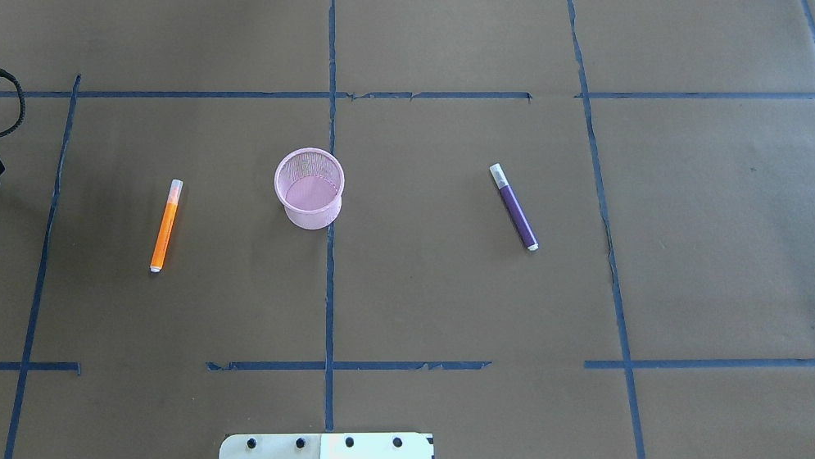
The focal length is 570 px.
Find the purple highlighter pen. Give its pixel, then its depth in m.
(513, 206), 0.828 m
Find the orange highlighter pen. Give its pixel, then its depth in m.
(162, 241), 0.803 m
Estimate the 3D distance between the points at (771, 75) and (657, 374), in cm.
52.3
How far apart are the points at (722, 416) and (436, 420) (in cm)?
37.0
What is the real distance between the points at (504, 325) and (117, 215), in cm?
56.6
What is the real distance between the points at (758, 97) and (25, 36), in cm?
117.2
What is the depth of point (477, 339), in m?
0.769
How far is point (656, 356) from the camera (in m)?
0.764
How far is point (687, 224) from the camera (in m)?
0.826
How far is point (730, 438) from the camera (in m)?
0.733
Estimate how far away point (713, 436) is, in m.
0.733
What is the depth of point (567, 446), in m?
0.726
